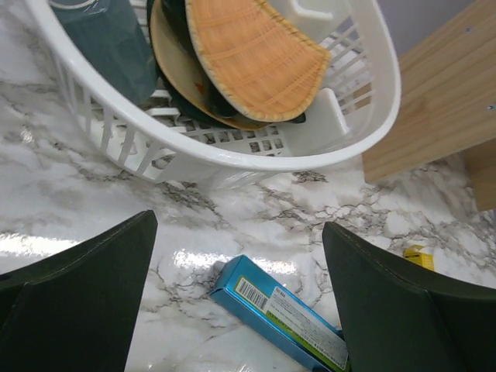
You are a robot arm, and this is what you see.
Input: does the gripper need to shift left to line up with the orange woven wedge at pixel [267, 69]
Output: no
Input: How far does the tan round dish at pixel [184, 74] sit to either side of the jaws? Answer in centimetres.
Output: left: 6.8
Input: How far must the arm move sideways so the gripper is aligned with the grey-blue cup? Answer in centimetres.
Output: left: 10.8
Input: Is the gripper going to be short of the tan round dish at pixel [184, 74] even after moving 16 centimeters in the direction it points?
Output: yes
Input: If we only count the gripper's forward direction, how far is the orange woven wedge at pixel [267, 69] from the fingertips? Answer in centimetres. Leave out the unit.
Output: 29.9
